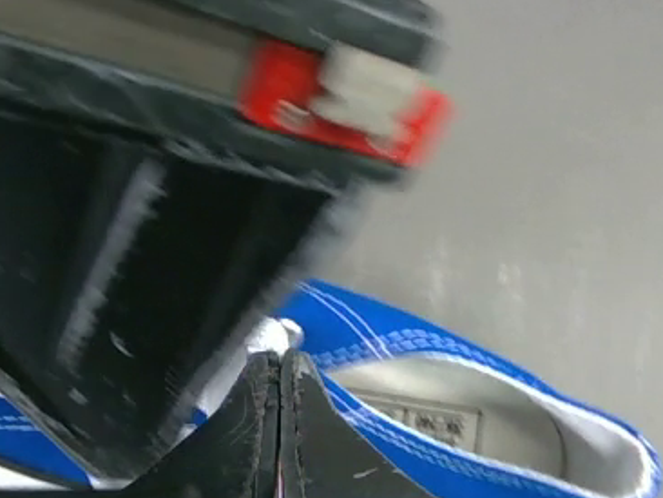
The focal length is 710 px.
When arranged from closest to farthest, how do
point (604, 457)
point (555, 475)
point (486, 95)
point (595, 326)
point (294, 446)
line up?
point (294, 446) → point (604, 457) → point (555, 475) → point (595, 326) → point (486, 95)

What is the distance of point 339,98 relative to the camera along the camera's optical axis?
6.3cm

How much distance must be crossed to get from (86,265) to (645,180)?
0.835ft

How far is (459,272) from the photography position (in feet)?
0.88

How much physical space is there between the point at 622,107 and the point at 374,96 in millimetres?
267

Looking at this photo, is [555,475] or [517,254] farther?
[517,254]

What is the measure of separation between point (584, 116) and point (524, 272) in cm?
7.3

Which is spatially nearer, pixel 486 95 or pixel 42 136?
pixel 42 136

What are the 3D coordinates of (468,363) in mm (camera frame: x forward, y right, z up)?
(190, 36, -30)

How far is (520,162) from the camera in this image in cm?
28.6

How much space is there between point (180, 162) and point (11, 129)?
0.02 metres

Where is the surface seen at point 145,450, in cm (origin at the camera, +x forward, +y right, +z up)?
(12.1, -3.3, -3.6)

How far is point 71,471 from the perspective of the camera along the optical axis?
200 mm

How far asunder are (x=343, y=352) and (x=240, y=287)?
0.09m

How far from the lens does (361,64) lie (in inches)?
2.42

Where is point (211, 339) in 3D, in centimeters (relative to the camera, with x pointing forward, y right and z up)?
(10.8, -1.9, -1.4)

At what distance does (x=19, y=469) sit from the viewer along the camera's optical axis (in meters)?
0.20

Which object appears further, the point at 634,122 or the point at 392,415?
the point at 634,122

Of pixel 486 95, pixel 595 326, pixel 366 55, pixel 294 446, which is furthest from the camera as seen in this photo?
pixel 486 95

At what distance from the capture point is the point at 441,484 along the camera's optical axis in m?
0.20

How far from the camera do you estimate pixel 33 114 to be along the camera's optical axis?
2.44 inches

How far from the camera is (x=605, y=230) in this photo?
0.930 ft

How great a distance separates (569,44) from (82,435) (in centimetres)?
26.3
